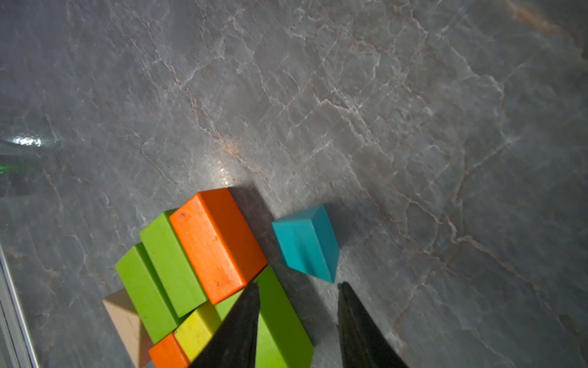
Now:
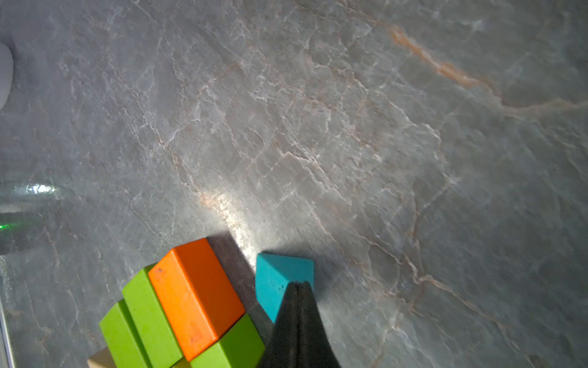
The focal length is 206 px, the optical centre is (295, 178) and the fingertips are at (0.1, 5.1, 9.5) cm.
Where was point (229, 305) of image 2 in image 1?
[253, 255]
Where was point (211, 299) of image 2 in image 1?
[237, 247]
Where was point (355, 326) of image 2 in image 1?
[384, 281]
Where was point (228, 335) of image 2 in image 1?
[255, 282]
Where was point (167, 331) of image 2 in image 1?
[190, 275]
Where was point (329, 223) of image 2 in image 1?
[366, 178]
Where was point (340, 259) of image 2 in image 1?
[374, 216]
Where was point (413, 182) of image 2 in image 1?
[465, 139]
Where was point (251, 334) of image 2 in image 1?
[274, 283]
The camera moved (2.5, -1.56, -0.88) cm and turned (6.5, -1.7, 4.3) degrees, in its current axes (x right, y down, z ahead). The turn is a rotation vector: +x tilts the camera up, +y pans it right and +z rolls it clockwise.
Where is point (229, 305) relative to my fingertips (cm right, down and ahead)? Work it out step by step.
In image 1: (253, 255)
Lens distortion: small
Without the rotation = (253, 255) rotated by (-6.5, 1.7, -4.3) degrees = (264, 285)
Disparity in x = 264 − 229 = 35 px
Pixels from centre = 264 − 295 = -31 px
Depth = (focal length × move right − pixels from centre × move ahead) / disparity = (206 × 2.5 − (-31) × (-0.88)) / 35 = (515 − 27.28) / 35 = 487.72 / 35 = 13.9 cm
Right of the camera ≈ -4.4 cm
Down from the camera ≈ 8.0 cm
From the fingertips = (right, down, depth) − fingertips = (-4.4, 8.0, 13.9) − (0.1, 5.1, 9.5) = (-4.5, 2.9, 4.4) cm
Would the fingertips close on that exact spot? no
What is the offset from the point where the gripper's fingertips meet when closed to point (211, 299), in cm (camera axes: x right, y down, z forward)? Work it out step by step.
In image 1: (237, 247)
Lens distortion: small
Without the rotation = (237, 247) rotated by (-6.5, 1.7, -4.3) degrees = (247, 278)
Disparity in x = 247 − 211 = 36 px
Pixels from centre = 247 − 295 = -48 px
Depth = (focal length × move right − pixels from centre × move ahead) / disparity = (206 × 2.5 − (-48) × (-0.88)) / 36 = (515 − 42.24) / 36 = 472.76 / 36 = 13.1 cm
Right of the camera ≈ -5.4 cm
Down from the camera ≈ 7.2 cm
From the fingertips = (right, down, depth) − fingertips = (-5.4, 7.2, 13.1) − (0.1, 5.1, 9.5) = (-5.5, 2.1, 3.6) cm
Would the fingertips close on that exact spot? no
